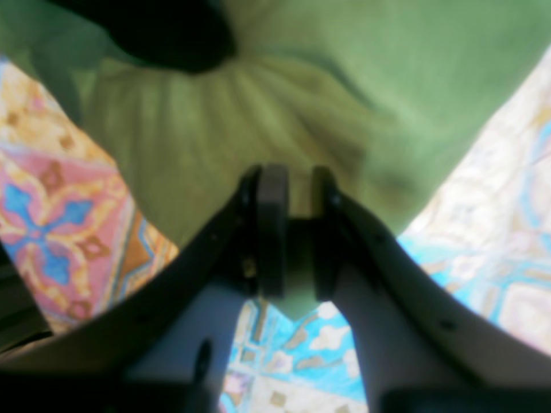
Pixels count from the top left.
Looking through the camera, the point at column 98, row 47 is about 154 millimeters away.
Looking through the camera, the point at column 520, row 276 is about 141 millimeters away.
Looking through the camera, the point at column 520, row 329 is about 142 millimeters away.
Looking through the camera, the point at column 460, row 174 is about 143 millimeters away.
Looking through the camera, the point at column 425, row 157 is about 132 millimeters away.
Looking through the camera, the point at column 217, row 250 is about 79 millimeters away.
